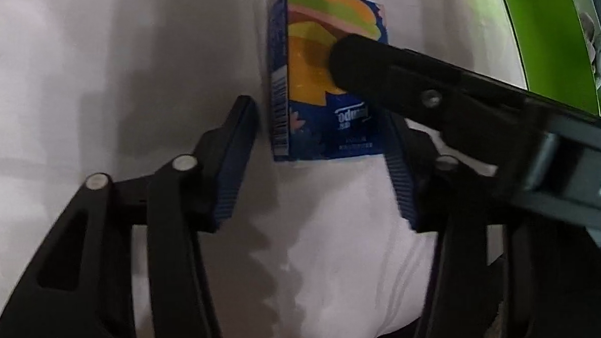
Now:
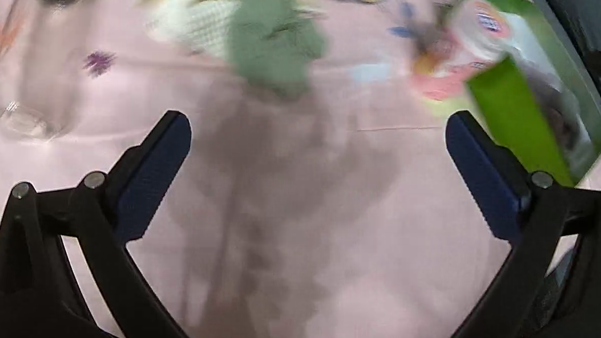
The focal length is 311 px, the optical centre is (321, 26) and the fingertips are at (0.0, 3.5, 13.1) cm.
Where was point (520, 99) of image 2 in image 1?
[558, 17]
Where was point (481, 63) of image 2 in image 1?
out of view
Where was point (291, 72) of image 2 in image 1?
out of view
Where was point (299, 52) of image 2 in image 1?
out of view
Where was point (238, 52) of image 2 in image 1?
out of view
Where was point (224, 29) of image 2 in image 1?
out of view
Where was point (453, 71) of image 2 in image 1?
out of view
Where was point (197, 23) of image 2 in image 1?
out of view
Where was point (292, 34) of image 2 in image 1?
out of view
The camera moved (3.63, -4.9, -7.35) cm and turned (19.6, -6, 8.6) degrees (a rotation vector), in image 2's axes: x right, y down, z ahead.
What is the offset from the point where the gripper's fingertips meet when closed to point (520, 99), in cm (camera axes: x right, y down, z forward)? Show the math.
In image 1: (558, 17)
Lens distortion: too large to triangulate
Depth ≈ 26.7 cm
Right of the camera ≈ 20.6 cm
Down from the camera ≈ 7.6 cm
Offset = (right, down, depth) - fingertips = (20.6, 7.6, 26.7) - (0.0, 3.5, 13.1) = (20.6, 4.1, 13.6) cm
Between the fingers? no
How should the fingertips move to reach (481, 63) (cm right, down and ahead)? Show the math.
In image 1: out of view, so can't triangulate
Depth ≈ 25.4 cm
Right of the camera ≈ 14.5 cm
Down from the camera ≈ 3.4 cm
Offset = (right, down, depth) - fingertips = (14.5, 3.4, 25.4) - (0.0, 3.5, 13.1) = (14.5, -0.1, 12.3) cm
Between the fingers? no
